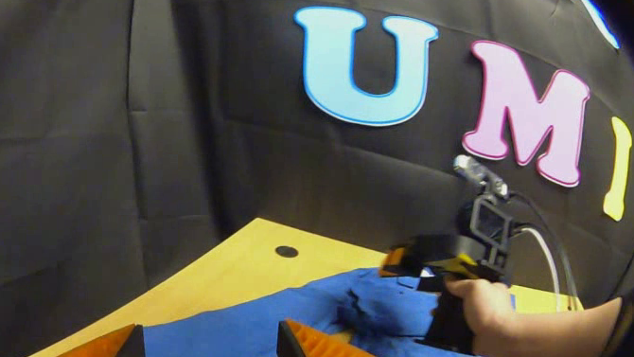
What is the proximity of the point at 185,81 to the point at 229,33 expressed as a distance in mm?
187

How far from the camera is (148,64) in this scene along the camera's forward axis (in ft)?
2.043

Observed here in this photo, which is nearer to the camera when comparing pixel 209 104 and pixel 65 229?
pixel 65 229

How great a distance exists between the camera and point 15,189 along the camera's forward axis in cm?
36.6

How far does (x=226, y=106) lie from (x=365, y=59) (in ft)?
1.202

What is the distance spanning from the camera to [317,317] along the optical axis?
431 mm

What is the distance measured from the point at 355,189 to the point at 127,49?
26.32 inches

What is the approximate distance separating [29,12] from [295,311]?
2.726 ft

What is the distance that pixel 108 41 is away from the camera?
519 mm

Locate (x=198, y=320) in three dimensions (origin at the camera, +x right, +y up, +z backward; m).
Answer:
(-0.147, -0.221, -0.345)

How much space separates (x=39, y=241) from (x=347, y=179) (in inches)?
28.05

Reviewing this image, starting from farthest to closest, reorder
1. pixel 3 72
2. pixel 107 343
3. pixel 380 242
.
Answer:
pixel 380 242
pixel 3 72
pixel 107 343

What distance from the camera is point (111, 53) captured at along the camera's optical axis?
53.4 cm

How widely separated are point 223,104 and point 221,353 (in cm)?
63.4

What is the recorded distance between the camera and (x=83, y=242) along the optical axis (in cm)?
53.1

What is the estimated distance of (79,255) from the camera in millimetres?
519

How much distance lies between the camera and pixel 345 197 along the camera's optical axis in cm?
71.3

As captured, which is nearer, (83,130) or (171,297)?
(171,297)

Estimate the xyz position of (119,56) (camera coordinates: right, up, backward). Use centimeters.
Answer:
(-43.7, 35.2, -55.8)

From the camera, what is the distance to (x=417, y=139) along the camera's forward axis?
2.078 feet

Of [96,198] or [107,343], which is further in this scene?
[96,198]

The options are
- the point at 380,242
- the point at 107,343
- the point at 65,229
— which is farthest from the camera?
the point at 380,242

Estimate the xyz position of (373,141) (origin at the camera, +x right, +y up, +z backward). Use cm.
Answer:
(12.8, 9.0, -65.9)
